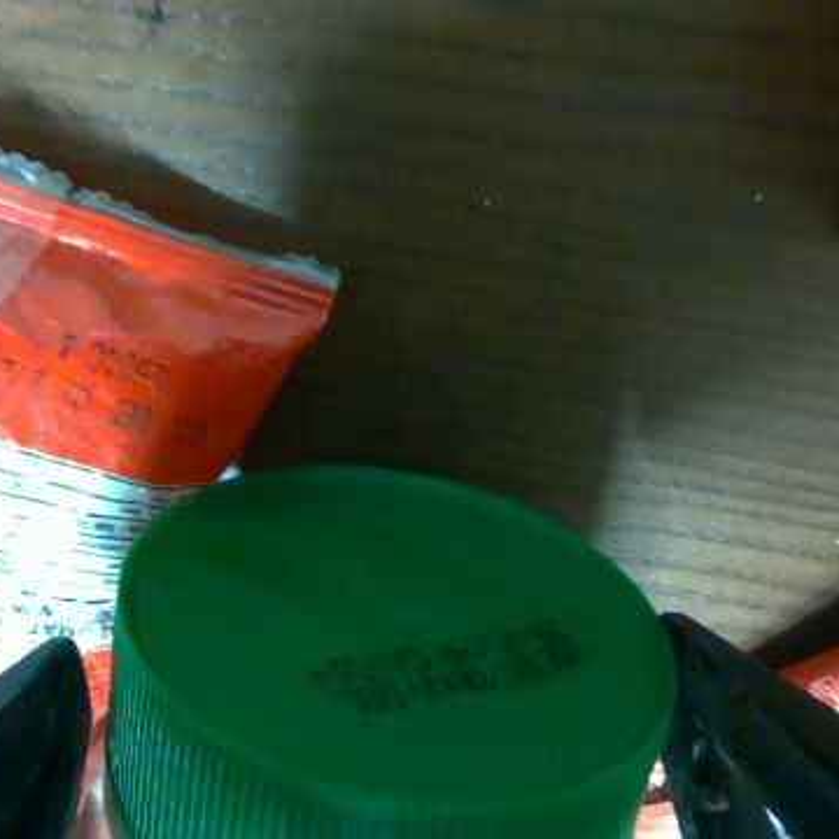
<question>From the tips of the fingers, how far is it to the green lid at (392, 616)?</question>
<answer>About 18 mm.</answer>
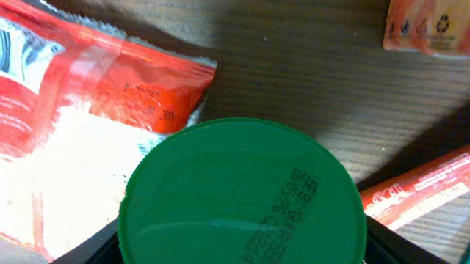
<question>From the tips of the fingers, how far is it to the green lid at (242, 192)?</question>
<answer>About 37 mm.</answer>
